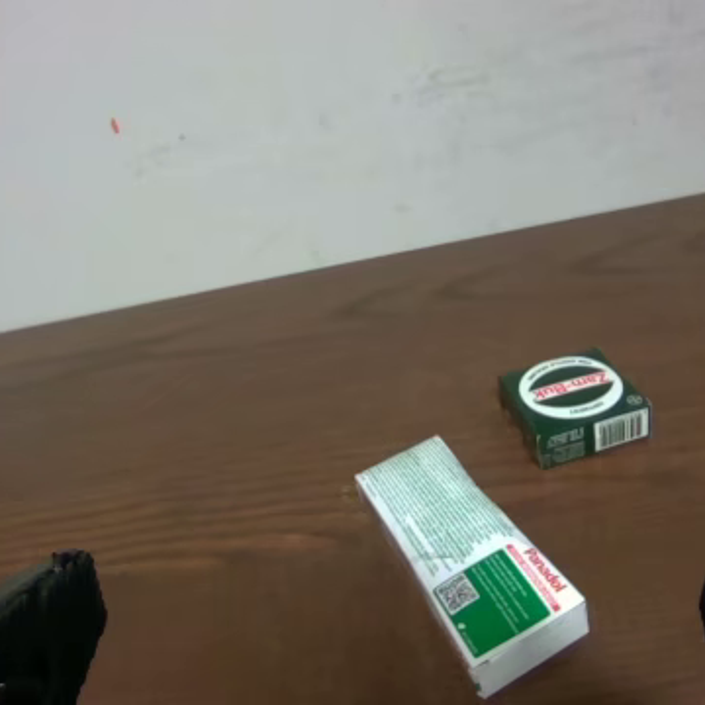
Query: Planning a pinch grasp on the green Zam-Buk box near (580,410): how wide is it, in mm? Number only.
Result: 64
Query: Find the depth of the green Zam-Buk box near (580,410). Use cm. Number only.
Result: 33.5
